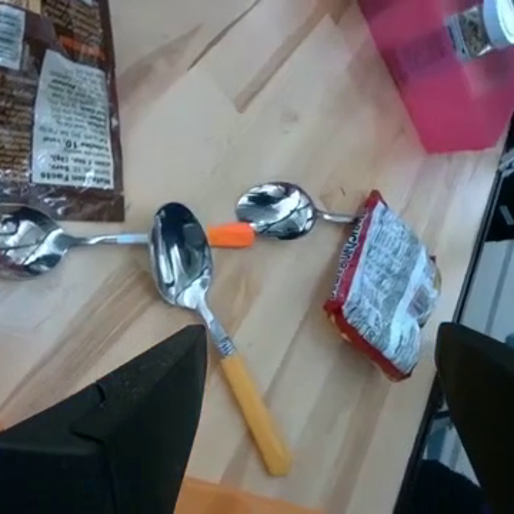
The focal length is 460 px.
Horizontal direction for moving the brown snack bar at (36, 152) to the bottle? (left/right)
A: right
B: left
A: right
Would a robot that picked up the bottle and carried it to the brown snack bar need to move it farther from the camera or closer to the camera?
A: closer
B: farther
A: closer
The brown snack bar remains still. In the picture, must the bottle travel down or up to get to it?
A: down
B: up
A: down
